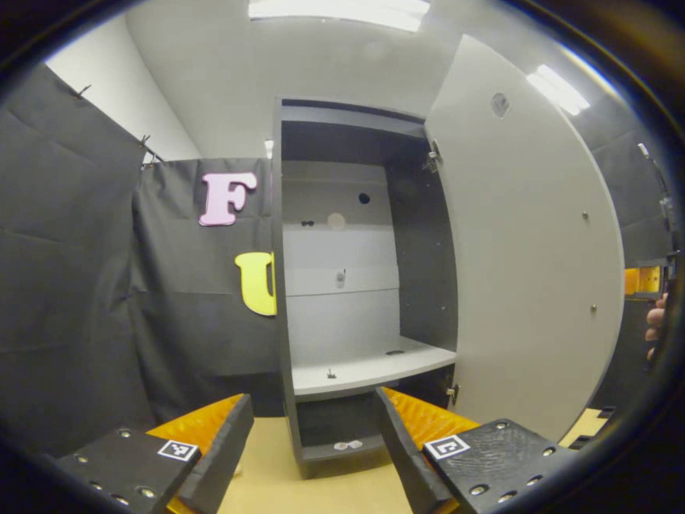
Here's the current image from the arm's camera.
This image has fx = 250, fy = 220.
Question: Need depth of the open cabinet at (352, 292) from the camera. Report lengths in cm. Digits only.
Answer: 75.0

Question: Check which of pixel (290, 312) and pixel (137, 274) is farther from the camera.
Answer: pixel (137, 274)

Question: Tell me the distance from the camera to pixel (356, 332). Report lengths in cm. Digits only.
Answer: 72.9

Question: How much greater is the camera distance to pixel (195, 243) than to pixel (389, 262), in cm? Digits only.
Answer: 22.2

